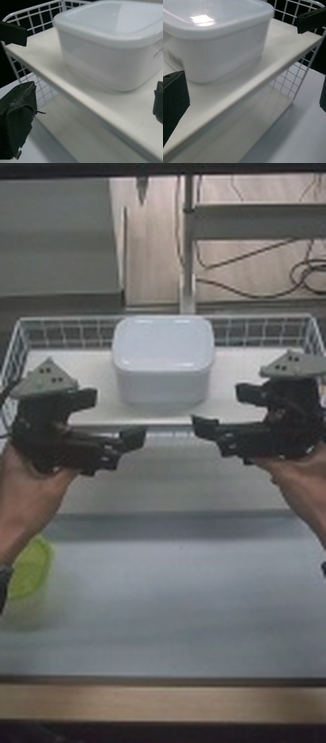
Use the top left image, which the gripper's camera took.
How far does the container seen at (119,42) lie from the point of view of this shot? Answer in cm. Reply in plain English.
Measured from the camera, the container seen at (119,42) is 11.9 cm away.

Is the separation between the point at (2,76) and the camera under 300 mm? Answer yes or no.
no

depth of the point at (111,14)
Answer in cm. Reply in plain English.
In camera coordinates, the point at (111,14) has a depth of 19.4 cm.

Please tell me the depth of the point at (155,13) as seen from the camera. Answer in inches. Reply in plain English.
The z-distance from the camera to the point at (155,13) is 6.7 in.

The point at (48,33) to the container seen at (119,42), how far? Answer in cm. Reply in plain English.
The point at (48,33) and the container seen at (119,42) sit about 22.9 cm from each other.

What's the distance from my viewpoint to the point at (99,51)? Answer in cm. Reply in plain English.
The point at (99,51) is at a depth of 14.2 cm.

